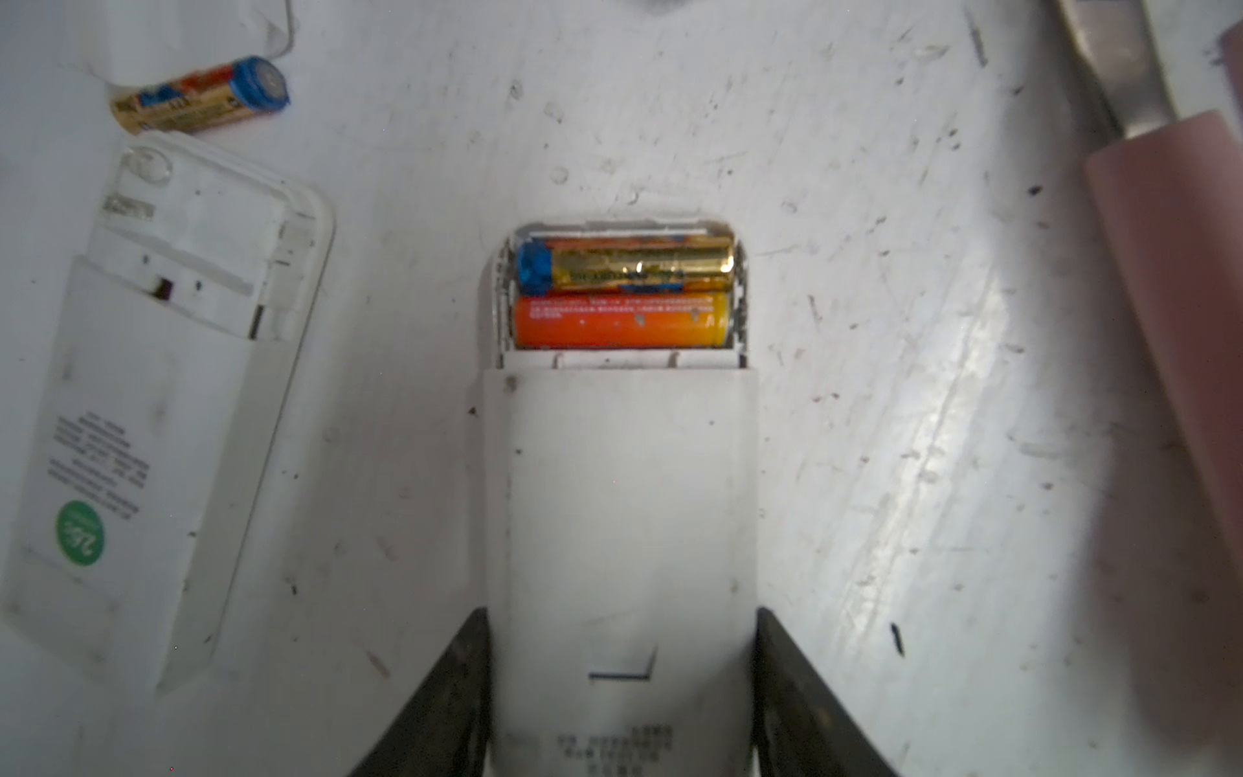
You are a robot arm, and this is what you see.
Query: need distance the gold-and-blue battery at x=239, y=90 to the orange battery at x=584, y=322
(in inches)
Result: 3.9 in
